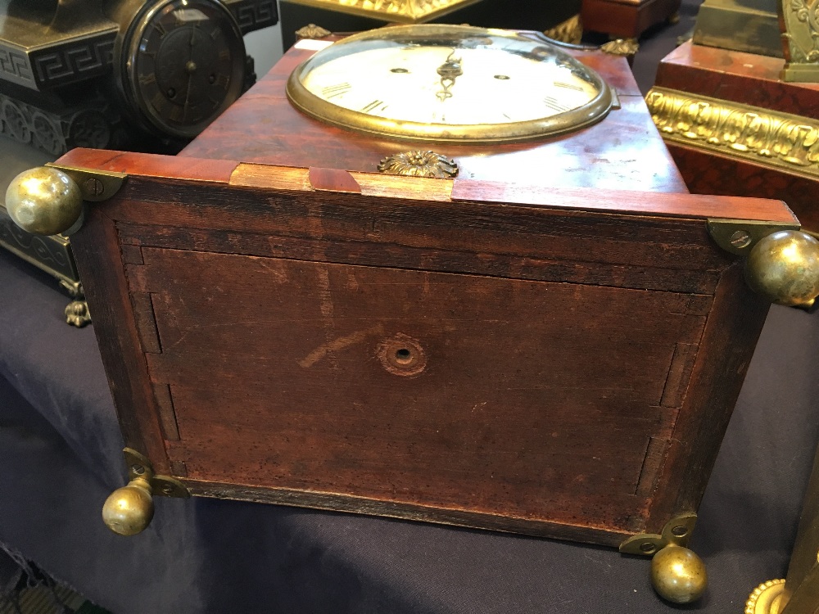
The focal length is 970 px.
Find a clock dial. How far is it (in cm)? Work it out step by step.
Position in the image: (450, 84)
Edge pixels: (290, 79), (609, 92)
Span in the image = sqrt((609 - 290)**2 + (92 - 79)**2) = 319 px
Real span ~ 19.0 cm
Distance = focal length * real span / span in the image = 970 * 19.0 / 319 = 57.8 cm
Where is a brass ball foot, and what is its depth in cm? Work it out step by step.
Position in the image: (129, 507)
Edge pixels: (114, 531), (147, 480)
Span in the image = sqrt((147 - 114)**2 + (531 - 480)**2) = 61 px
Real span ~ 3.4 cm
Distance = focal length * real span / span in the image = 970 * 3.4 / 61 = 54.1 cm
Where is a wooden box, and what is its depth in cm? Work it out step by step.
Position in the image: (420, 321)
Edge pixels: (88, 286), (753, 349)
Span in the image = sqrt((753 - 88)**2 + (349 - 286)**2) = 668 px
Real span ~ 32.9 cm
Distance = focal length * real span / span in the image = 970 * 32.9 / 668 = 47.8 cm
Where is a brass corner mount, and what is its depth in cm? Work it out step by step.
Position in the image: (56, 196)
Edge pixels: (6, 210), (124, 178)
Span in the image = sqrt((124 - 6)**2 + (210 - 178)**2) = 122 px
Real span ~ 5.5 cm
Distance = focal length * real span / span in the image = 970 * 5.5 / 122 = 43.7 cm
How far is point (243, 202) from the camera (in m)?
0.45
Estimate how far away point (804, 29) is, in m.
0.67
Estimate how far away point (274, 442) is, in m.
0.53
